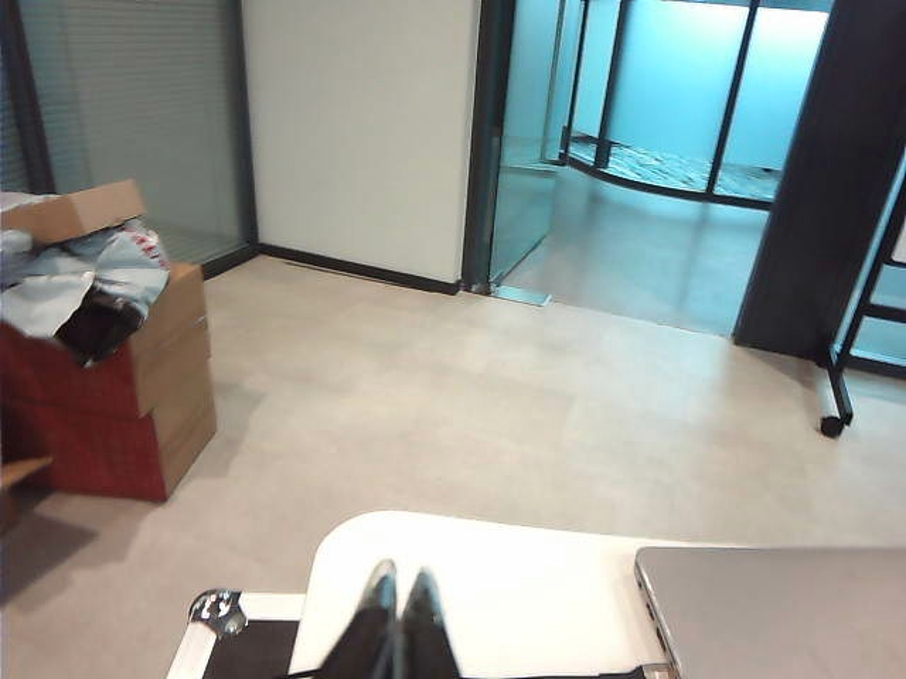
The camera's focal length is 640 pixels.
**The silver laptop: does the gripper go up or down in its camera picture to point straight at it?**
Go down.

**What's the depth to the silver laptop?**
0.372 meters from the camera.

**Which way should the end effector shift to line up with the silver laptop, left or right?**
Right!

